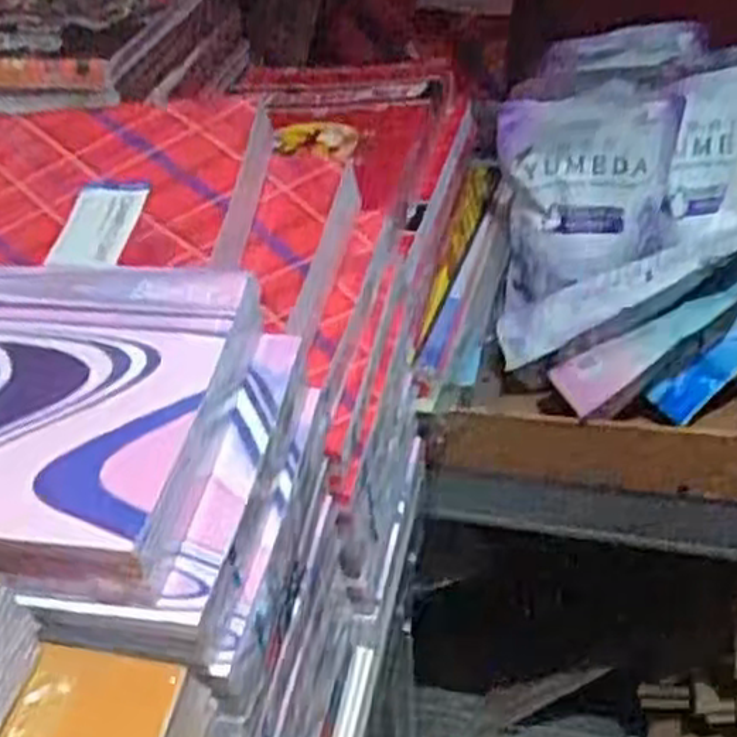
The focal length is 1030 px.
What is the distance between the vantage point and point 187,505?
383 millimetres

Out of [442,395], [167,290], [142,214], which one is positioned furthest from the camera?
[442,395]

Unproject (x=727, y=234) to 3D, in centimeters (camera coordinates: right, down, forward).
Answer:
(27.5, -10.1, 81.5)

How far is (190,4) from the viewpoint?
821 millimetres

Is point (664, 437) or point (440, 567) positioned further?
point (440, 567)

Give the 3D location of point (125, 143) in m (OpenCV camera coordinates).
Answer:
(-0.137, -0.125, 0.579)

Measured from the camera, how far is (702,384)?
0.766 metres

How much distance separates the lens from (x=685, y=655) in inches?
40.30

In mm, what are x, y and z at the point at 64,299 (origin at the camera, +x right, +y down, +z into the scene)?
(-136, -30, 454)

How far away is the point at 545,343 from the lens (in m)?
0.780

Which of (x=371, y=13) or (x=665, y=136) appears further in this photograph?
(x=371, y=13)

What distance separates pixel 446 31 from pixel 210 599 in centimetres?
83.2

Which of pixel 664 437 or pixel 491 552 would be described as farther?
pixel 491 552

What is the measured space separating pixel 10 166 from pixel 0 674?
335mm

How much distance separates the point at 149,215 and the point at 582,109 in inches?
15.92

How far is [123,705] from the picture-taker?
1.123ft

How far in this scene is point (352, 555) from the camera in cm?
57.4

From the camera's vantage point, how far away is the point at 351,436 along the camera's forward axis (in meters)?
0.545

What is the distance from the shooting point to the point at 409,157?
0.770 meters

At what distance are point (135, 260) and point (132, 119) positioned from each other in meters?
0.135

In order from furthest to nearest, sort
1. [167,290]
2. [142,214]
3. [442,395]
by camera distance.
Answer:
1. [442,395]
2. [142,214]
3. [167,290]

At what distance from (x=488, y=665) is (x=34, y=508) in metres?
0.859

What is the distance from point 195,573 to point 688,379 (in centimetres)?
49.9
